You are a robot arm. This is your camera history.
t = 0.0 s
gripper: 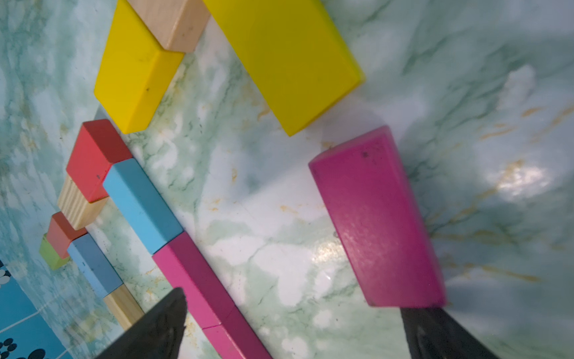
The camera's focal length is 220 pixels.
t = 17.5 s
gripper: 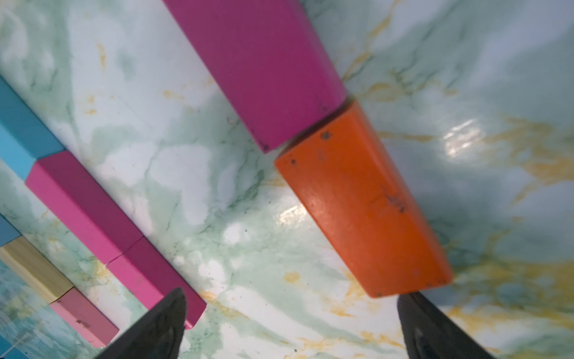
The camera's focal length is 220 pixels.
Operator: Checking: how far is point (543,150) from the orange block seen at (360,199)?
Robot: 0.050 m
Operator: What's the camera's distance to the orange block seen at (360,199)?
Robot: 0.065 m
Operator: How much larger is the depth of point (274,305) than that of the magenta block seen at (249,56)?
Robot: 0.071 m
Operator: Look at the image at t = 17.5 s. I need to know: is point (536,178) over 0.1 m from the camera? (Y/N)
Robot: N
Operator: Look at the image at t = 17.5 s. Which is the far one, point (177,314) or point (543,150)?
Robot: point (177,314)
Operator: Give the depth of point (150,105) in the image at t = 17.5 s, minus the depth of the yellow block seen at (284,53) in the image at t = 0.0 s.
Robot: 0.023 m
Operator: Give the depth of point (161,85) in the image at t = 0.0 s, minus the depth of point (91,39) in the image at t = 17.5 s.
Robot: 0.023 m
